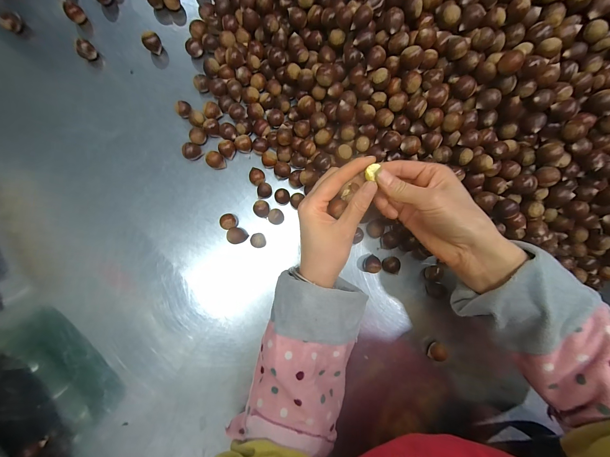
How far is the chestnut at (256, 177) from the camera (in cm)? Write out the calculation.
Edge pixels: (256, 167), (256, 185)
True size ≈ 2.5 cm
Size in the image = 185 - 167 = 18 px
Focal length ≈ 260 px
Distance = focal length · true size / size in the image = 260 · 2.5 / 18 = 36.1 cm
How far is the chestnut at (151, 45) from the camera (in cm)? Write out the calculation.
Edge pixels: (143, 33), (162, 52)
True size ≈ 3.8 cm
Size in the image = √((162 - 143)² + (52 - 33)²) = 27 px
Distance = focal length · true size / size in the image = 260 · 3.8 / 27 = 36.6 cm
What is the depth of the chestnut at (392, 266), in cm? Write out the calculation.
Edge pixels: (381, 265), (400, 265)
True size ≈ 2.6 cm
Size in the image = 400 - 381 = 19 px
Distance = focal length · true size / size in the image = 260 · 2.6 / 19 = 35.6 cm
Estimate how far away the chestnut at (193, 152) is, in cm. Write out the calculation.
Edge pixels: (181, 151), (202, 151)
True size ≈ 2.8 cm
Size in the image = 202 - 181 = 21 px
Distance = focal length · true size / size in the image = 260 · 2.8 / 21 = 34.7 cm
